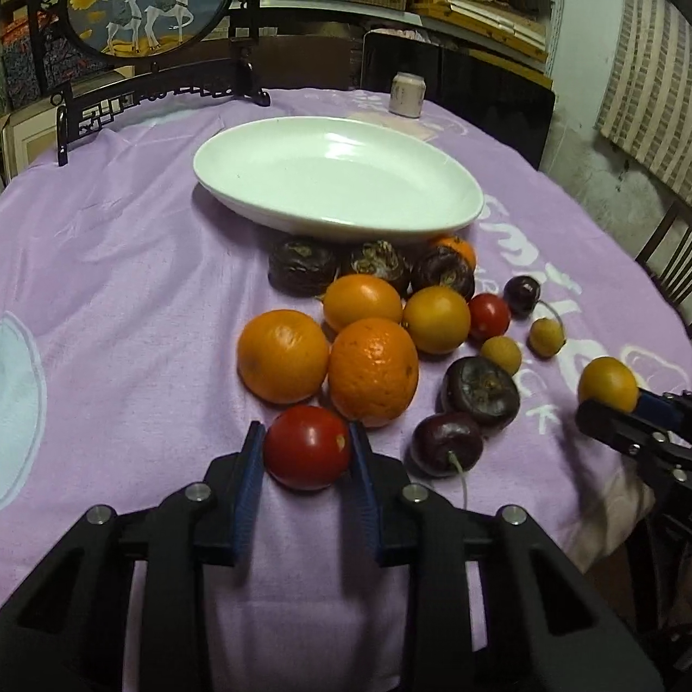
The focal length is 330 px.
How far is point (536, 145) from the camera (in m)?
1.120
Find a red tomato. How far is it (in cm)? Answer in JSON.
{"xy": [306, 447], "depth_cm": 10.9}
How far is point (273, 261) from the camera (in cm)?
19.0
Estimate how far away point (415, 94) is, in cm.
47.3
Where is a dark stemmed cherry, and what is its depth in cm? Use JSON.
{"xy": [447, 443], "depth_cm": 12.1}
